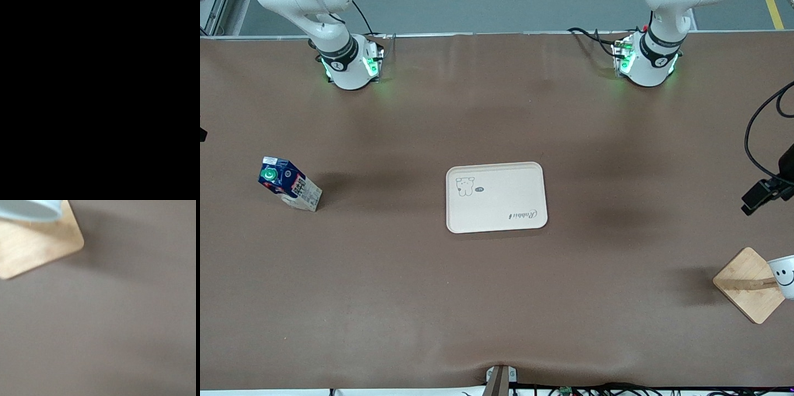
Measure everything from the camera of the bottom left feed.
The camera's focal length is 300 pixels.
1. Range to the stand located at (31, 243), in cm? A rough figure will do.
53 cm
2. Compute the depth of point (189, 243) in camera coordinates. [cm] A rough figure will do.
53 cm
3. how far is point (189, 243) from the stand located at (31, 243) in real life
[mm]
276 mm
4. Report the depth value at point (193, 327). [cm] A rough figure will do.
52 cm
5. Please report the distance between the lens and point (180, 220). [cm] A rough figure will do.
53 cm
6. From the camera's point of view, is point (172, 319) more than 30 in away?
No
